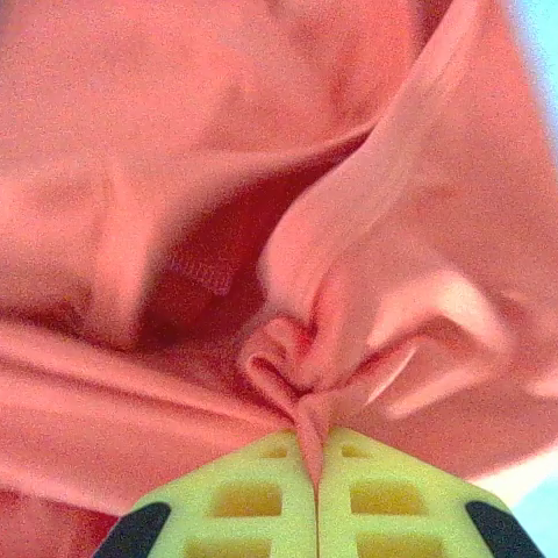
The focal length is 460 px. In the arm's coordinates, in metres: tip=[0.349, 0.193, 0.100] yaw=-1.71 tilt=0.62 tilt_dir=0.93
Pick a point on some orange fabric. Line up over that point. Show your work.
Orange fabric: pixel (240, 221)
Going straight down, the gripper lands at: (380, 395)
Error right in the picture ~ -0.051 m
Error up in the picture ~ 0.044 m
Picture right, in the arm's axes = (cos(yaw), sin(yaw)) = (cos(-1.71), sin(-1.71)) = (-0.139, -0.990)
Picture up, in the arm's axes = (-sin(yaw), cos(yaw)) = (0.990, -0.139)
Move = error right * picture right + error up * picture up = -0.051 * (-0.139, -0.990) + 0.044 * (0.990, -0.139) = (0.051, 0.044) m
Goal = tip + move = (0.349, 0.193) + (0.051, 0.044) = (0.400, 0.237) m
Length of the move = sqrt(0.051**2 + 0.044**2) = 0.067 m
Lined up to begin with (within 0.02 m)? 0.067 >= 0.02, so no
